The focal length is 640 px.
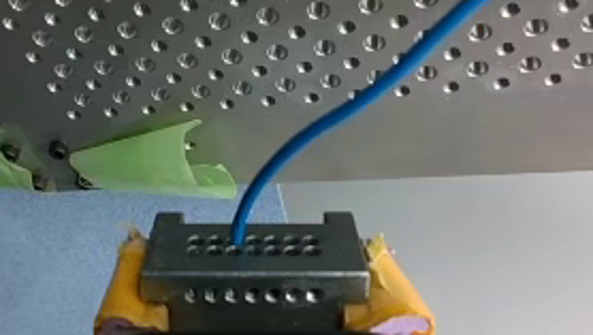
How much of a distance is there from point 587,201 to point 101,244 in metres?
0.413

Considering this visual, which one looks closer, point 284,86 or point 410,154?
point 284,86

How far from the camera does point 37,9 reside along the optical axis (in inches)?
10.27

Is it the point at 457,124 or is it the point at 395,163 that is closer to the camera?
the point at 457,124

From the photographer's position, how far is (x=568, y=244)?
0.599 meters

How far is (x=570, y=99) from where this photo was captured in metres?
0.291

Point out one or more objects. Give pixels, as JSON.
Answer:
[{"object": "blue cable", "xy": [385, 80]}]

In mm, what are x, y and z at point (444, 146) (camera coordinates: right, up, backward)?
(72, 10, -323)

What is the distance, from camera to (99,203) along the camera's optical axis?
423 millimetres

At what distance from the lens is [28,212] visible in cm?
42.6

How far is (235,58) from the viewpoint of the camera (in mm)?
283

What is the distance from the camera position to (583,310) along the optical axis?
63.8 centimetres

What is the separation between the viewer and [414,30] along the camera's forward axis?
0.262m

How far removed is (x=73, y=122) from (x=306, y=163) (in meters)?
0.123

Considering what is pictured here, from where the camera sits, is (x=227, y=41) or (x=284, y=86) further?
(x=284, y=86)

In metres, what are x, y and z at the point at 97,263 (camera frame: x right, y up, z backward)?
(-0.151, -0.073, -0.475)

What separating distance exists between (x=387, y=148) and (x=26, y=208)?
250 millimetres

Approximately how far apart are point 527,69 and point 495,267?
0.377m
